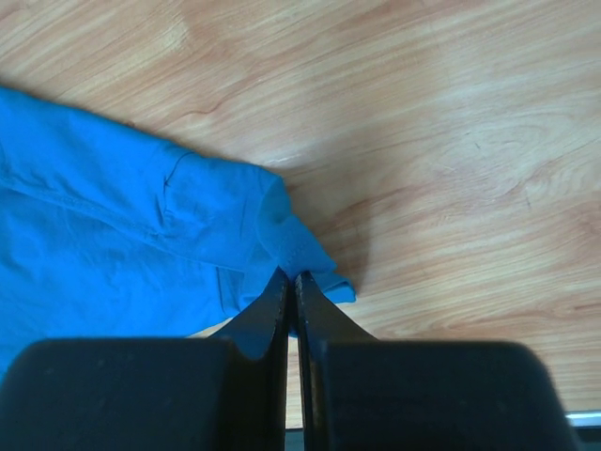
the surface at <101, 275> observed depth (centimetres) = 26.6
the surface at <376, 331> z distance from camera (centimetres) = 24.1
the surface at <249, 341> or the surface at <306, 123> farther away = surface at <306, 123>
range the surface at <249, 341> to the surface at <376, 331> (centimetres) = 18.5
est. distance the surface at <306, 123> to the surface at <101, 275> (centimetres) = 18.6
the surface at <203, 77> depth (centimetres) = 21.2
distance from camera to the surface at <416, 256> (centimetres) = 21.6
